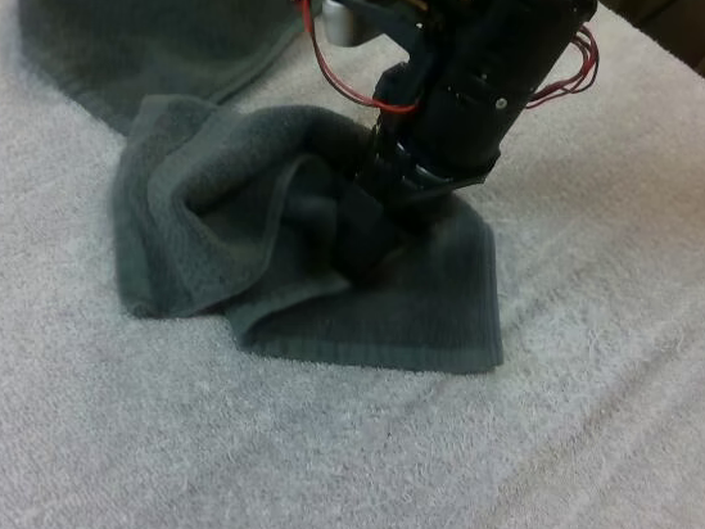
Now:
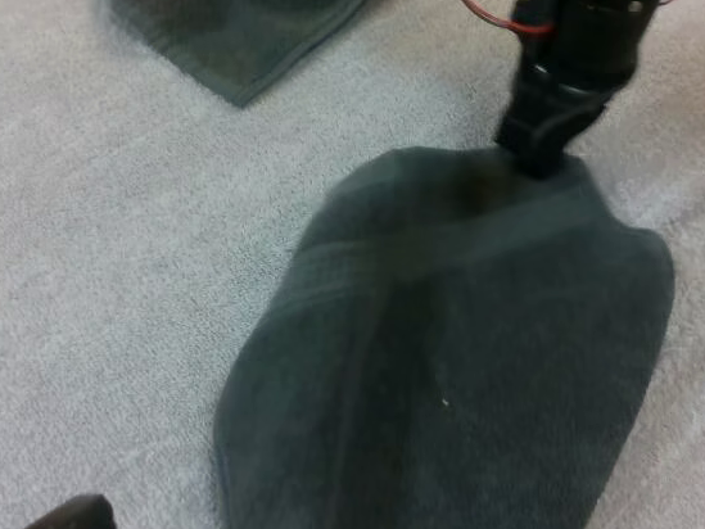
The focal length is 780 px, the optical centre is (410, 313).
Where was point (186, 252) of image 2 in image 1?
[93, 300]
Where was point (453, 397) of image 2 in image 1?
moved
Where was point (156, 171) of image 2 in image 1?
[63, 217]
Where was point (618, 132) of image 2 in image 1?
[528, 186]
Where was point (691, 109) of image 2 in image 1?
[597, 166]
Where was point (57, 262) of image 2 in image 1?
out of view
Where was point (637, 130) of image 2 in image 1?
[547, 184]
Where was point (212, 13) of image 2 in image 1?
[127, 60]
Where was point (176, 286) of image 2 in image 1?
[81, 336]
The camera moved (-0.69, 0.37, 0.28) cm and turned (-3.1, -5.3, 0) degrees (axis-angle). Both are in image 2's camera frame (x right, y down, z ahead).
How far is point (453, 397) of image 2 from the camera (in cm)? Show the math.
In image 1: it moved, so can't triangulate
Estimated depth ~ 39.9 cm
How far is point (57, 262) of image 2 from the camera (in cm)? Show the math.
In image 1: out of view, so can't triangulate
Estimated depth ~ 41.9 cm
